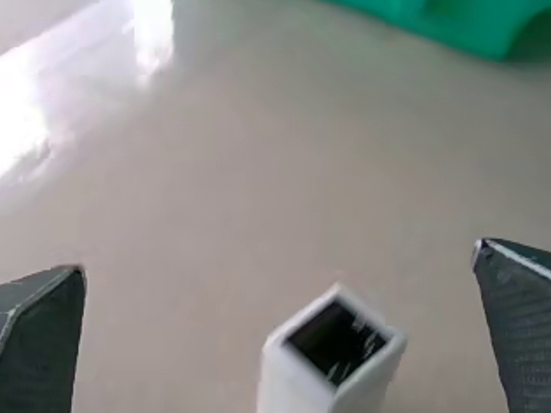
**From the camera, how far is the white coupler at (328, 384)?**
About 11.4 centimetres.

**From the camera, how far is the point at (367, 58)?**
About 23.9 centimetres.

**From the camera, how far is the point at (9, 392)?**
About 6.8 centimetres.

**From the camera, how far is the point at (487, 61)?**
About 24.2 centimetres.

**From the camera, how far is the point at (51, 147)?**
About 19.8 centimetres.

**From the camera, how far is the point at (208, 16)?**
About 25.2 centimetres.

